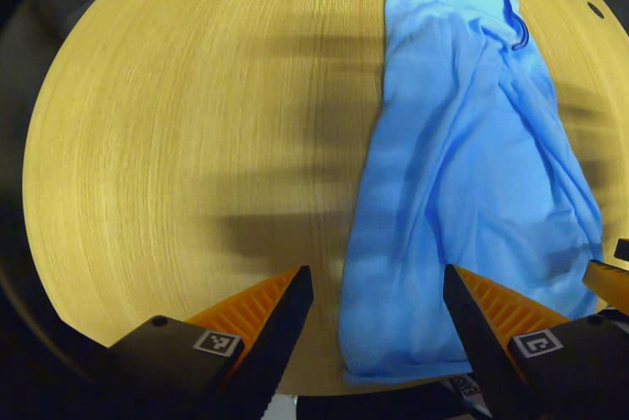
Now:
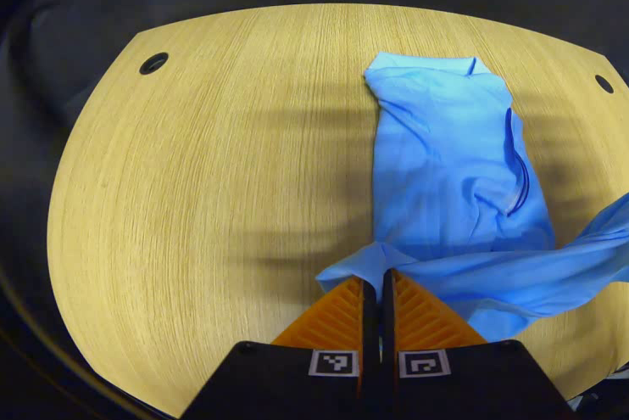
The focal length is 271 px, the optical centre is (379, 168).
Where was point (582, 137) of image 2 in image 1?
[574, 37]
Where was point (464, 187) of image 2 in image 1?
[470, 33]
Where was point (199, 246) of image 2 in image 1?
[205, 77]
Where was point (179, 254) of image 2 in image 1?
[180, 90]
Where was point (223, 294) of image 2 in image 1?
[223, 119]
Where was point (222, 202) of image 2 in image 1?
[236, 37]
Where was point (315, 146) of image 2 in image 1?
out of view
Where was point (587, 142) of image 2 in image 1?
[578, 42]
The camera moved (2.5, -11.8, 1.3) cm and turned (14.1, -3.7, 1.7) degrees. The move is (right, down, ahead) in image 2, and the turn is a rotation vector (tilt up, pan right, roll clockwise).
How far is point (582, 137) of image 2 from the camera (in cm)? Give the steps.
Same point in image 1: (574, 37)
Lens distortion: too large to triangulate
Estimated depth ≈ 32.1 cm
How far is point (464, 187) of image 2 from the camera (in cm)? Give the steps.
Same point in image 1: (470, 33)
Lens distortion: too large to triangulate
Estimated depth ≈ 24.5 cm
